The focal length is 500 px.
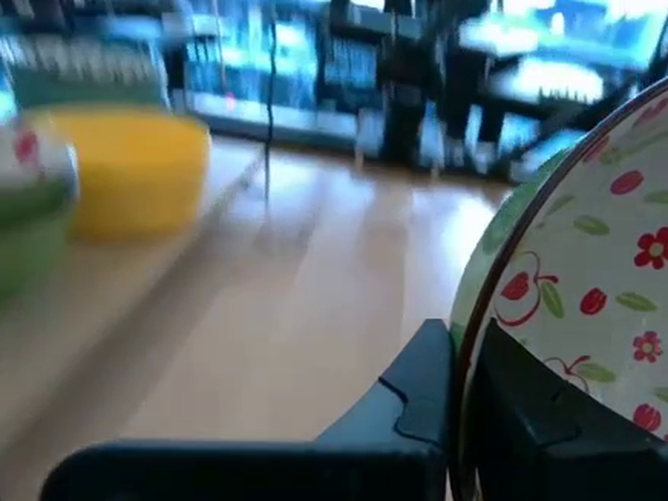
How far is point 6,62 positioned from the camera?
1.366 feet

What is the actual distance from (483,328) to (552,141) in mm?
650

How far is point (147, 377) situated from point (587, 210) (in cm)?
26.5

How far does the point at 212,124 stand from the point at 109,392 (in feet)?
1.637

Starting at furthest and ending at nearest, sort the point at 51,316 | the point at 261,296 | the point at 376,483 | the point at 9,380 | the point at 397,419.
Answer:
the point at 261,296 → the point at 51,316 → the point at 9,380 → the point at 397,419 → the point at 376,483

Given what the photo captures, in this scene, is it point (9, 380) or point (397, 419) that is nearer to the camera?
point (397, 419)

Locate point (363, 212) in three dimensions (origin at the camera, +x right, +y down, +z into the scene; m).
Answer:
(0.035, -0.042, 0.551)

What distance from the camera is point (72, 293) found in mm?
298

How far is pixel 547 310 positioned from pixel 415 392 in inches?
2.72

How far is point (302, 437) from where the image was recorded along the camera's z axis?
27.1 cm

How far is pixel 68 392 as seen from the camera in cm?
28.6

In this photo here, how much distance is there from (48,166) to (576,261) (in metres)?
0.272

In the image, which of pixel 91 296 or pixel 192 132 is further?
pixel 192 132

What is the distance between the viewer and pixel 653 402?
12.8 centimetres

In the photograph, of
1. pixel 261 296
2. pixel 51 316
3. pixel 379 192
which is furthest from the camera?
pixel 379 192

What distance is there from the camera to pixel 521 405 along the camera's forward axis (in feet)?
0.210

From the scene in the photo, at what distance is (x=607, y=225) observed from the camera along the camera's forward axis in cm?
12.1

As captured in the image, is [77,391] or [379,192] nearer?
[77,391]

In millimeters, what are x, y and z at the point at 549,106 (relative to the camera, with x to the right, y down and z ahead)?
(438, -294, 965)

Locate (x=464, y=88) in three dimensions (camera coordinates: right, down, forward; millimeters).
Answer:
(283, -350, 1042)

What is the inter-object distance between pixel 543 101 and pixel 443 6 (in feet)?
1.980

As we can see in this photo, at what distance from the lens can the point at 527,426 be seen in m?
0.058

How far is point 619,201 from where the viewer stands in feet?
0.390
